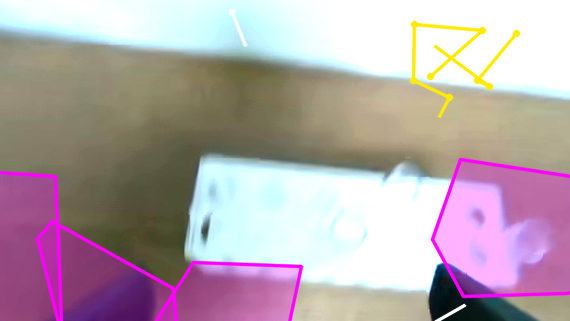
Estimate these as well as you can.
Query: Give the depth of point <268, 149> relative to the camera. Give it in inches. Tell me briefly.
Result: It's 13.0 inches away.
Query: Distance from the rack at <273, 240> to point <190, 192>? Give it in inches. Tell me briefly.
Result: They're about 4.6 inches apart.
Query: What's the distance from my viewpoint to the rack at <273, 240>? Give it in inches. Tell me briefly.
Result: 8.6 inches from the camera.
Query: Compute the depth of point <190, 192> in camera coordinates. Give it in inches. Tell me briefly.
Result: Somewhere near 12.2 inches.
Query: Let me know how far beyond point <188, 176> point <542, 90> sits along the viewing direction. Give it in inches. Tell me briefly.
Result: 2.2 inches more distance.
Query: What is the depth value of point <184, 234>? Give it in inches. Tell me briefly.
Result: Around 11.7 inches.
